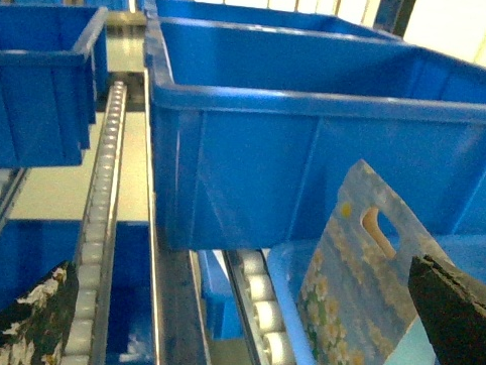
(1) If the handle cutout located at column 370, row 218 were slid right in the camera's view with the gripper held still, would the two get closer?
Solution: no
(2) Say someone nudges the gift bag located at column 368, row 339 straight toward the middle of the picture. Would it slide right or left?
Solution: left
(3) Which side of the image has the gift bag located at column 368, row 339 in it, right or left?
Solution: right
